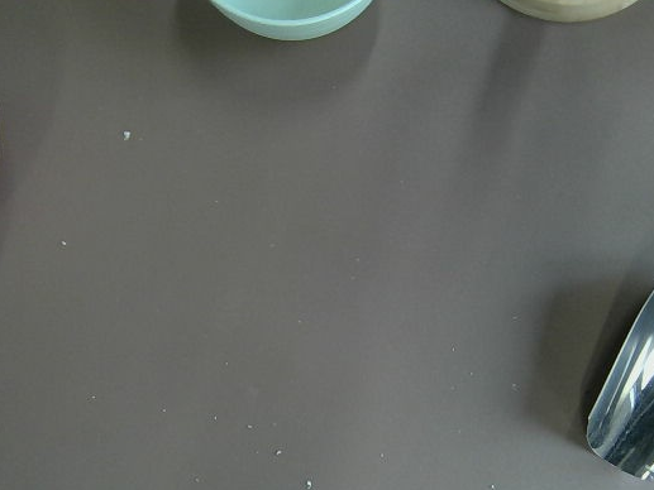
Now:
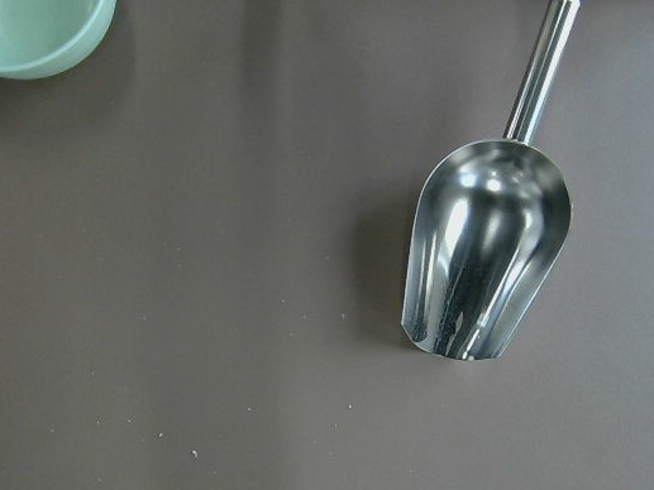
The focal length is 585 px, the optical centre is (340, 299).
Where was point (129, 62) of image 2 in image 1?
[366, 50]
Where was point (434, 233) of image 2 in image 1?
[651, 334]
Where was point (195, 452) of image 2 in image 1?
[309, 484]
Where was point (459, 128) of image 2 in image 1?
out of view
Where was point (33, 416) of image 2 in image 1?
[149, 389]
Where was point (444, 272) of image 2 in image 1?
[647, 379]
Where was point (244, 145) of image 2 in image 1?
[461, 173]
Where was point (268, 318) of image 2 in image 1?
[432, 364]
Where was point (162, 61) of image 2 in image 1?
[401, 60]
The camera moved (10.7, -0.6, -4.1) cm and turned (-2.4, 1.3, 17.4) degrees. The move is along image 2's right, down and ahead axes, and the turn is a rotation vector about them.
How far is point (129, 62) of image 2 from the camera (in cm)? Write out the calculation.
In image 1: (366, 50)
Lens distortion: small
Without the rotation = (366, 50) rotated by (2.4, -1.3, -17.4) degrees = (272, 26)
Disparity in x = 272 - 129 = 143 px
Pixels from centre = 272 - 340 = -68 px
Depth = (focal length × move right - pixels from centre × move ahead) / disparity = (585 × 10.7 - (-68) × (-4.1)) / 143 = (6259.5 - 278.8) / 143 = 5980.7 / 143 = 41.8 cm
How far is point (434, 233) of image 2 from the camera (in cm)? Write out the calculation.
In image 1: (651, 334)
Lens distortion: small
Without the rotation = (651, 334) rotated by (2.4, -1.3, -17.4) degrees = (627, 218)
Disparity in x = 627 - 434 = 193 px
Pixels from centre = 627 - 340 = 287 px
Depth = (focal length × move right - pixels from centre × move ahead) / disparity = (585 × 10.7 - 287 × (-4.1)) / 193 = (6259.5 - (-1176.7)) / 193 = 7436.2 / 193 = 38.5 cm
